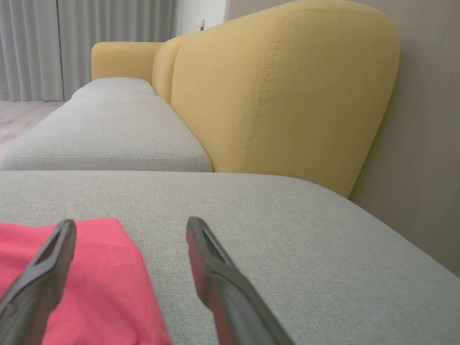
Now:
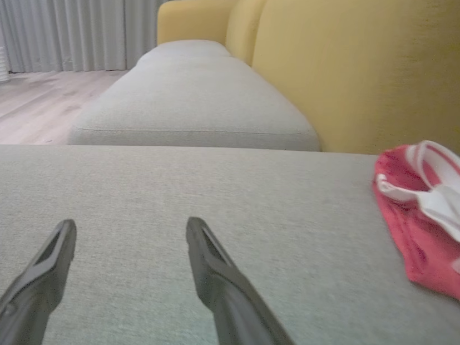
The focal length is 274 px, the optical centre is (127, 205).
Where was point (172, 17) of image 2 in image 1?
[103, 56]
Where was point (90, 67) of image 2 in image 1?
[28, 97]
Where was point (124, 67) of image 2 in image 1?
[62, 98]
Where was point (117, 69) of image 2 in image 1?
[54, 100]
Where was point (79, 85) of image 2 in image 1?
[16, 114]
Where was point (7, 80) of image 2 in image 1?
out of view
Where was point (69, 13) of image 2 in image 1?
[6, 45]
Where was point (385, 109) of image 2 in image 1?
[248, 139]
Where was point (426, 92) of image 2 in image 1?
[272, 126]
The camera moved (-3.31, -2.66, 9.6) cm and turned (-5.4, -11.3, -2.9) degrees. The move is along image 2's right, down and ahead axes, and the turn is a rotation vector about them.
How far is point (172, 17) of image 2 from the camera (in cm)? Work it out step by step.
Same point in image 1: (103, 56)
Lens distortion: small
Without the rotation = (103, 56) rotated by (5.4, 11.3, 2.9) degrees = (166, 20)
Disparity in x = 166 - 172 = -6 px, too small to triangulate
Depth ≈ 247.5 cm
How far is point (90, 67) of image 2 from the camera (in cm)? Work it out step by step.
Same point in image 1: (28, 97)
Lens distortion: small
Without the rotation = (28, 97) rotated by (5.4, 11.3, 2.9) degrees = (89, 68)
Disparity in x = 89 - 90 = -1 px, too small to triangulate
Depth ≈ 369.3 cm
